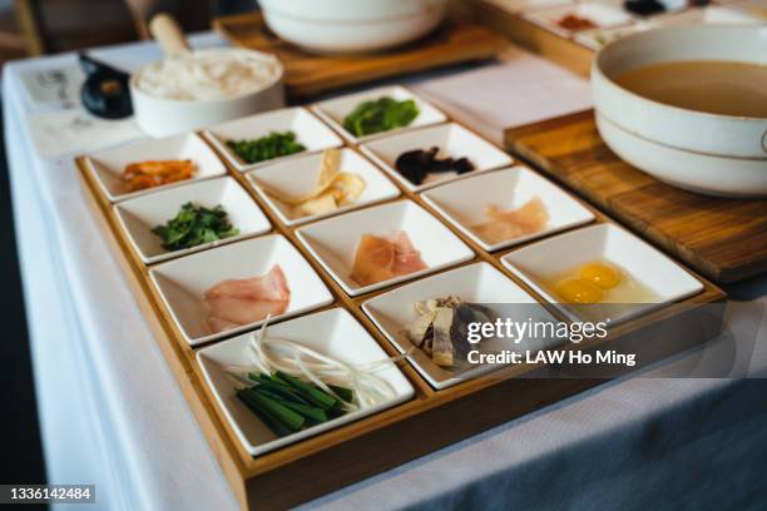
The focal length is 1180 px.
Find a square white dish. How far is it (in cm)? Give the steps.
Pixel: (317, 338)
Edge pixels: (214, 393), (382, 351)
Size in the image = sqrt((382 - 214)**2 + (393 - 351)**2) = 173 px
Real size ~ 10.4 cm
Depth = focal length * real size / size in the image = 1180 * 10.4 / 173 = 70.9 cm
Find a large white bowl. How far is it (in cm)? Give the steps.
Pixel: (204, 109)
Edge pixels: (135, 118), (282, 85)
Size in the image = sqrt((282 - 135)**2 + (118 - 85)**2) = 151 px
Real size ~ 12.4 cm
Depth = focal length * real size / size in the image = 1180 * 12.4 / 151 = 96.9 cm
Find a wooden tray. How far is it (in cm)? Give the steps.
Pixel: (361, 65)
Edge pixels: (226, 38), (506, 43)
Size in the image = sqrt((506 - 226)**2 + (43 - 38)**2) = 280 px
Real size ~ 26.5 cm
Depth = focal length * real size / size in the image = 1180 * 26.5 / 280 = 111.7 cm
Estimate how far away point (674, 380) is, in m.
0.73
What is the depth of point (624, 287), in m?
0.78
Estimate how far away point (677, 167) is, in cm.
81.4
